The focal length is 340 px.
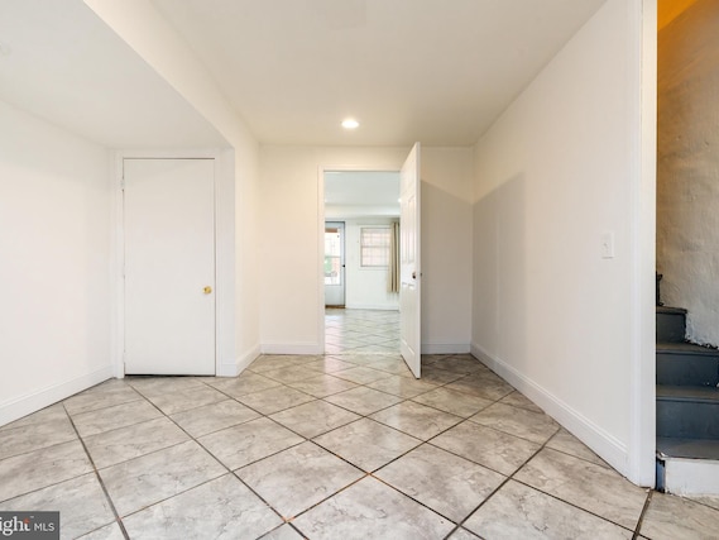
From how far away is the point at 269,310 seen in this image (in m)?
4.12

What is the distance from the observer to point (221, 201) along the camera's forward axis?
10.8ft

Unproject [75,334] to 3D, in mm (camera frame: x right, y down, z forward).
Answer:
(-2298, 523, 2904)

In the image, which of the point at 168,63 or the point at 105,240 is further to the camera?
the point at 105,240

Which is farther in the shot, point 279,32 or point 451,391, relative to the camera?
point 451,391

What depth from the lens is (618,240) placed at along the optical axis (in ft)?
5.46

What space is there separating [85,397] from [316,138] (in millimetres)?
3167

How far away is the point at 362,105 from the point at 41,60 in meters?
2.09

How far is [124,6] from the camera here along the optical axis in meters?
1.69

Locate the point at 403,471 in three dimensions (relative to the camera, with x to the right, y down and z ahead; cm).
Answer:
(22, 100, 169)

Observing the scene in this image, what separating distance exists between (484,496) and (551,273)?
150 centimetres

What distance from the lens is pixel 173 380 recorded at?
325 cm

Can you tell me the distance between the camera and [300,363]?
3.73 metres

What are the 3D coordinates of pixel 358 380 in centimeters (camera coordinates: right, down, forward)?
(0, 101, 315)

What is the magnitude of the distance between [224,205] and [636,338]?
10.6 feet

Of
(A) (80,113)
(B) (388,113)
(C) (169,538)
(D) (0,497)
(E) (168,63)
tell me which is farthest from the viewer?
(B) (388,113)

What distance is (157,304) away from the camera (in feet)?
10.9

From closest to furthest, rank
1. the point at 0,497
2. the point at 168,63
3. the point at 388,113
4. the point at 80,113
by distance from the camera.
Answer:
the point at 0,497
the point at 168,63
the point at 80,113
the point at 388,113

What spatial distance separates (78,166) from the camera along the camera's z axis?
2.95 metres

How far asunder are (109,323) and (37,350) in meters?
0.70

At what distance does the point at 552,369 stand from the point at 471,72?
2.22m

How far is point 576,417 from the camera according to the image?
1.99m
